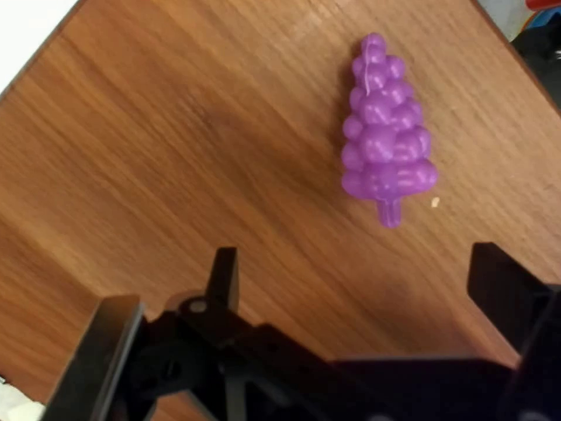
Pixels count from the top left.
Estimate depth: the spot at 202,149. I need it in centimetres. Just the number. 21.1
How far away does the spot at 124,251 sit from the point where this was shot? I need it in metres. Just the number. 0.225
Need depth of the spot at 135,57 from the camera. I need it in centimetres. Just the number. 19.9
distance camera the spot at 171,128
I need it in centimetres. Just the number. 20.8
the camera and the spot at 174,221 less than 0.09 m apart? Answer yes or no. No
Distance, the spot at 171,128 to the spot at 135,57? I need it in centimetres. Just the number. 3.5
